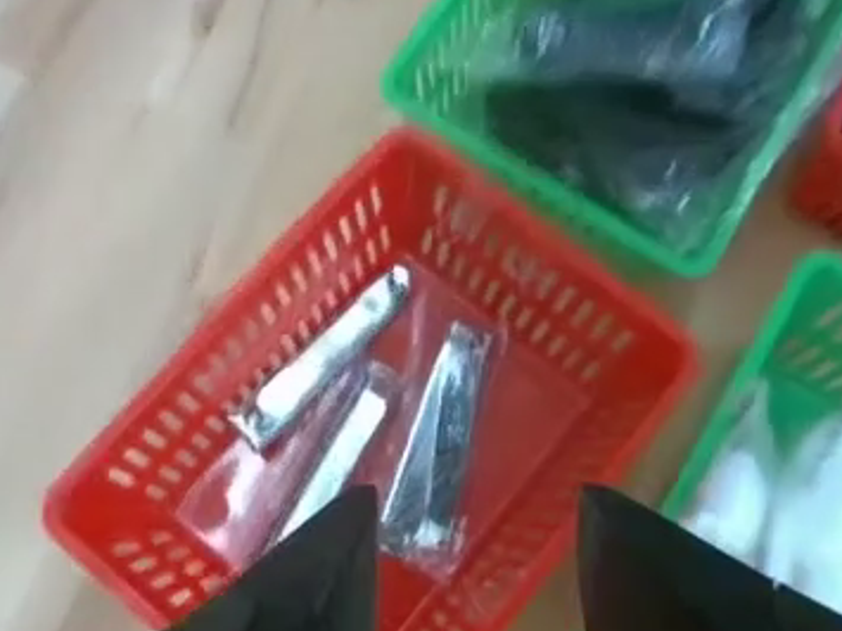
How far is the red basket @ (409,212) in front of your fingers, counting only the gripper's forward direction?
Along the gripper's pointing direction, the red basket @ (409,212) lies ahead of the fingertips by 16.1 cm.
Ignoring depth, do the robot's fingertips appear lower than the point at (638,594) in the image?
No.
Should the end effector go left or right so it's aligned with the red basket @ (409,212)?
For alignment with the red basket @ (409,212), the direction of travel is left.
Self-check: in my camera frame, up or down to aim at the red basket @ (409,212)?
To point straight at the red basket @ (409,212), the robot's hand shifts in its camera picture up.
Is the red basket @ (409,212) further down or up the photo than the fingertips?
In the photo, the red basket @ (409,212) appears further up.
